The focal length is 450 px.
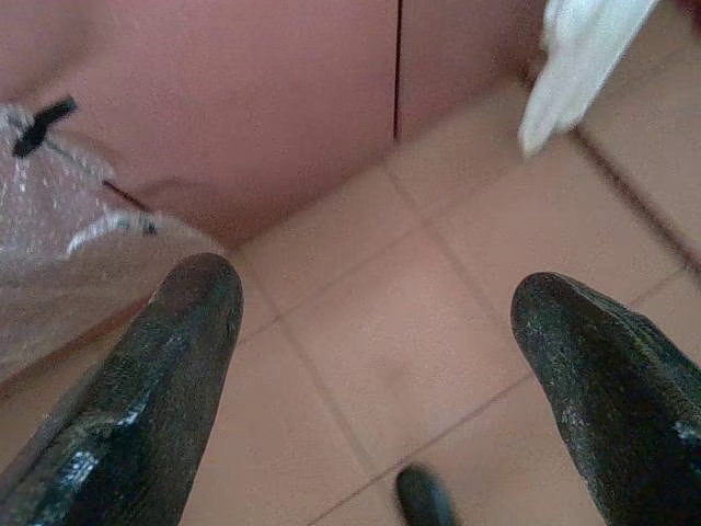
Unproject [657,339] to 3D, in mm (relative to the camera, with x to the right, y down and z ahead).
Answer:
(49, 12, 70)

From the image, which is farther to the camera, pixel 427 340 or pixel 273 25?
pixel 427 340

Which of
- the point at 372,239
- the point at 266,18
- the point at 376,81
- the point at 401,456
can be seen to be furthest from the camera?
the point at 372,239

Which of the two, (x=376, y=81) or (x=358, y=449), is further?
(x=358, y=449)

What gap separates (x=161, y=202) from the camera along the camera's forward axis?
1.666ft

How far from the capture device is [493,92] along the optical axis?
2.701ft

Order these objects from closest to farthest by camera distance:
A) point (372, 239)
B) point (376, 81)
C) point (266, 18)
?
1. point (266, 18)
2. point (376, 81)
3. point (372, 239)

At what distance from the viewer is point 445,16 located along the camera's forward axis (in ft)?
1.718

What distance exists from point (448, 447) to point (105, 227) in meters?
0.575

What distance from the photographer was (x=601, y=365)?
70 mm

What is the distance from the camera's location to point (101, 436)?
0.054m

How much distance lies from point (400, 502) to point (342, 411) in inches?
6.31

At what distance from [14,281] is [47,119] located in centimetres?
20.6

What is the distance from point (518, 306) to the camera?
0.101 metres

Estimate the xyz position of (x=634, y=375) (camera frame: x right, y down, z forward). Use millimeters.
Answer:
(41, 17, 64)

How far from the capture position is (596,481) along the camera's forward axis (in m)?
0.072

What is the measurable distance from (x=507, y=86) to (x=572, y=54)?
12.47 inches

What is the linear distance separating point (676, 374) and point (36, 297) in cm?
58.4

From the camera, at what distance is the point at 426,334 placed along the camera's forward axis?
2.401 feet

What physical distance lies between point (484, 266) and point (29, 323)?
0.660 meters

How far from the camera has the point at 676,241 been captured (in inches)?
28.46

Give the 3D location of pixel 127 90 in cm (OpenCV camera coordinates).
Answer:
(-18.6, -14.1, 35.8)

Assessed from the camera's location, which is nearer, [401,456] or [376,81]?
[376,81]
